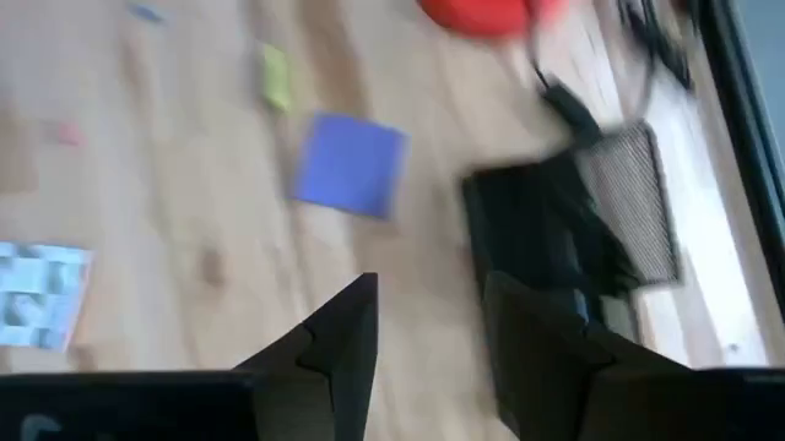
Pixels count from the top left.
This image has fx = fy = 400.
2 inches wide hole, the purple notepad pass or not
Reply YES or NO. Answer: NO.
